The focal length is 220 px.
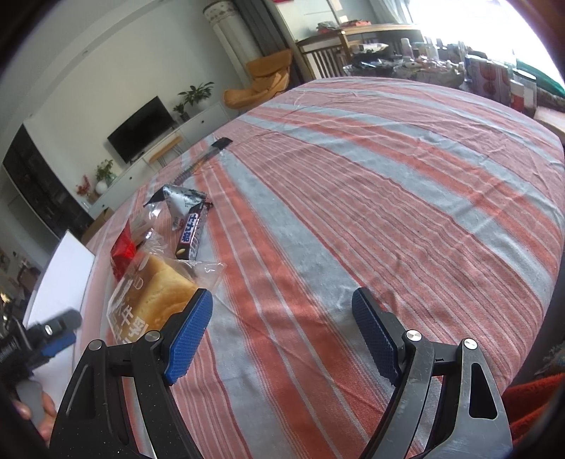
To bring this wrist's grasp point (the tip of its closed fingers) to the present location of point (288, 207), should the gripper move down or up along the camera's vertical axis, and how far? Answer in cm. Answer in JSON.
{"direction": "up", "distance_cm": 6.0}

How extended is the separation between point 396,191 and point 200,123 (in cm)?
279.2

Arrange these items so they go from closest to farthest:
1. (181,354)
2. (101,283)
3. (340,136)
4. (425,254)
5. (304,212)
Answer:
(181,354) → (425,254) → (304,212) → (340,136) → (101,283)

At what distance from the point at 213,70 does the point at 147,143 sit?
1278mm

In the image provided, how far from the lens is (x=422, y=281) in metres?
0.105

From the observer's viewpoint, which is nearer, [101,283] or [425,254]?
[425,254]

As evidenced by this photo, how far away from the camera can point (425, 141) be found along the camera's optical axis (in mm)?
181

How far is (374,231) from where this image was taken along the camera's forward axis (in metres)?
0.142

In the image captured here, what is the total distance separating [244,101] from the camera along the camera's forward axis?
5.368ft

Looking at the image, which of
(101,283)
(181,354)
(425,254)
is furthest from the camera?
(101,283)

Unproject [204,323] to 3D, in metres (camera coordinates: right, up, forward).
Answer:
(-0.039, -0.047, 0.102)

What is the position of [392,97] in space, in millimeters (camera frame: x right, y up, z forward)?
(193, 235, 284)

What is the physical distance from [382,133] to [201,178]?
0.284 meters

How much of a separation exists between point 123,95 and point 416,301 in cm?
324.8

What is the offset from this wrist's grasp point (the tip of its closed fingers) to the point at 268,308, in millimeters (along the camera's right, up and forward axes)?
(-9, -12, 8)

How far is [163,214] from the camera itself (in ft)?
1.042

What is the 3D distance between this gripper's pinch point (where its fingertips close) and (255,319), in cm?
2.7

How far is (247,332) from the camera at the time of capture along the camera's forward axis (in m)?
0.131

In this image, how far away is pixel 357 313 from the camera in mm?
103

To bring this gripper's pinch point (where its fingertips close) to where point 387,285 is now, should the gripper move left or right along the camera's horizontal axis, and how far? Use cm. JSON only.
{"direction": "right", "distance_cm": 6.2}

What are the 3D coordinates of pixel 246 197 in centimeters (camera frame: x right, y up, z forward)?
(-3.7, 4.0, 23.8)

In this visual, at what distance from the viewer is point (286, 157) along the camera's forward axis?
0.262 m

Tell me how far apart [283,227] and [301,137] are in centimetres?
17.0

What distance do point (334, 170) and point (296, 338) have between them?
0.161 metres

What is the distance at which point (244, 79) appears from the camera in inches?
85.96

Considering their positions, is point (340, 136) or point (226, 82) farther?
point (226, 82)
